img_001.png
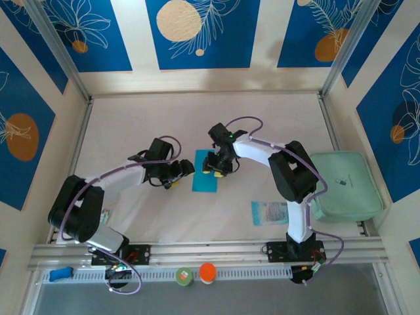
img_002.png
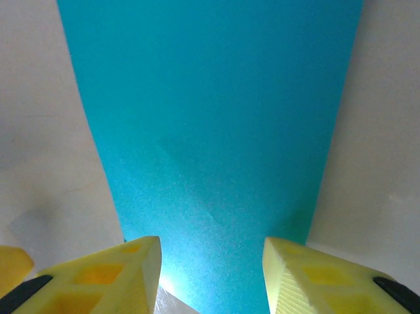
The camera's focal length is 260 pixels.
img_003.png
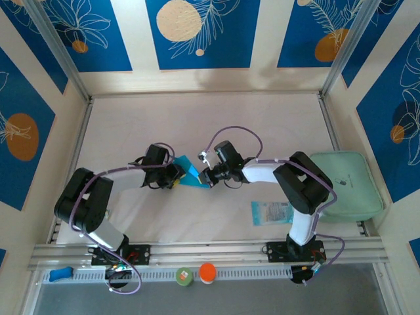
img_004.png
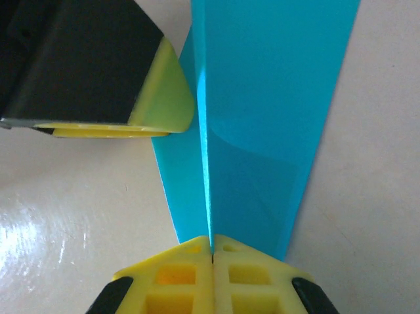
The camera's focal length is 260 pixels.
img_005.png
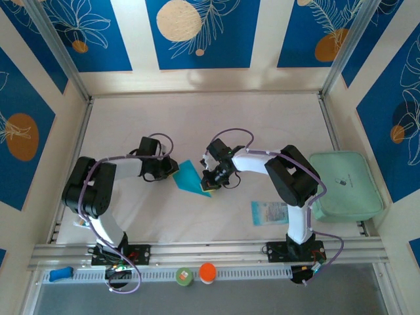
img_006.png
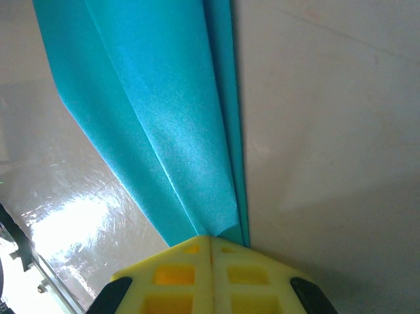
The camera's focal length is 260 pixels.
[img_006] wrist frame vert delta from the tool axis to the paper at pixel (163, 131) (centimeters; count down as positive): -4
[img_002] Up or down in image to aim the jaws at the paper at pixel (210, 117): up
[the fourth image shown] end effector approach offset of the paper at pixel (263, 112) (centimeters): 5
